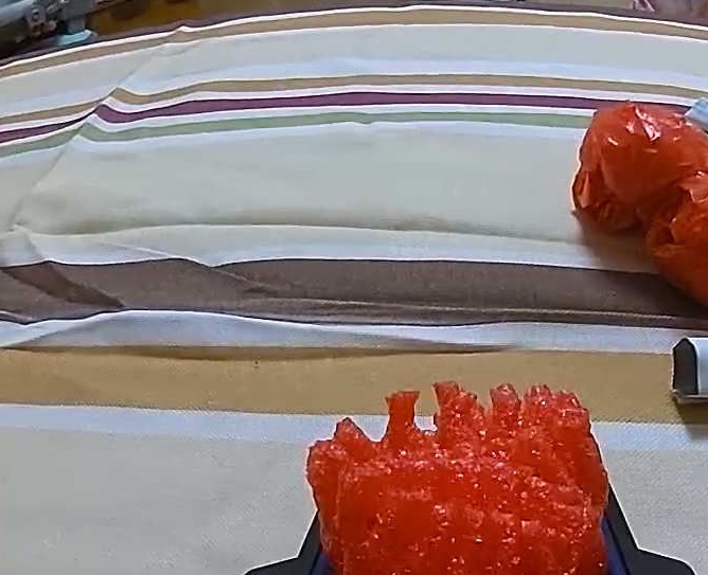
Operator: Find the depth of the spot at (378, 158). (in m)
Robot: 0.247 m
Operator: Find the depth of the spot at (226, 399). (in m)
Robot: 0.167 m
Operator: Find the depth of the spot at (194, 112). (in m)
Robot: 0.296 m
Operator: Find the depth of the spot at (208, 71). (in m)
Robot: 0.332 m
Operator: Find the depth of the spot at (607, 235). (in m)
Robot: 0.201 m
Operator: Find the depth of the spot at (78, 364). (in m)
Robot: 0.182 m
